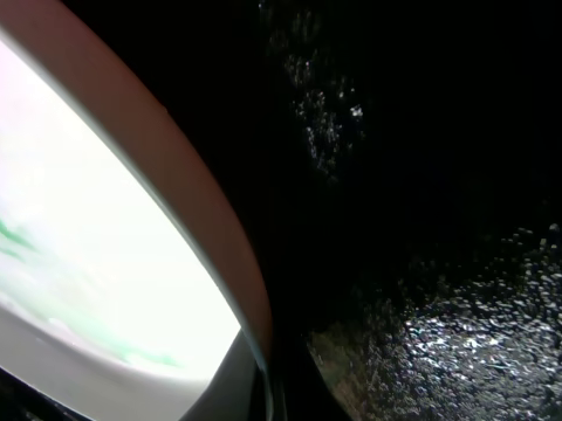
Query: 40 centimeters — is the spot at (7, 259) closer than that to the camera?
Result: yes
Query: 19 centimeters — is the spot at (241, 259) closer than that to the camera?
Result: yes
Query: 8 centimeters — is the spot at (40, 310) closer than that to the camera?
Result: no
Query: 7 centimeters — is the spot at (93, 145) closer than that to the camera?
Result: no
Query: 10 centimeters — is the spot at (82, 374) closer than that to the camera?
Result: no
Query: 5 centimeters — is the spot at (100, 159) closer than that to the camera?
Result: no
